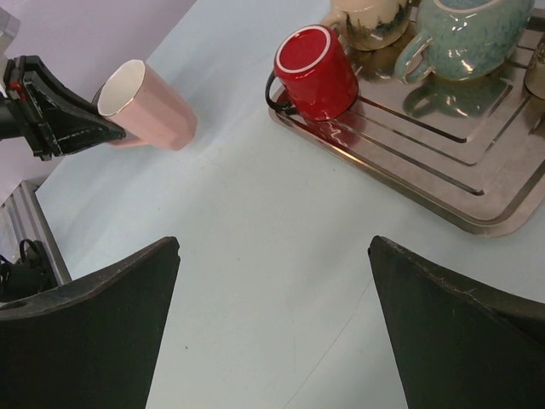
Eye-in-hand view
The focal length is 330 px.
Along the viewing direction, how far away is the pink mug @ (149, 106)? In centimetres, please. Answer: I'd say 41 cm.
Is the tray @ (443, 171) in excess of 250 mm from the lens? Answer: Yes
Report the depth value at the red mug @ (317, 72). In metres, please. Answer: Close to 0.38 m.
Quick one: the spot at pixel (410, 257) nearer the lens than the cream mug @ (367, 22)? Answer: Yes
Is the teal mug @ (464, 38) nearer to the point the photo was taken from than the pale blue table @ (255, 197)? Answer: Yes
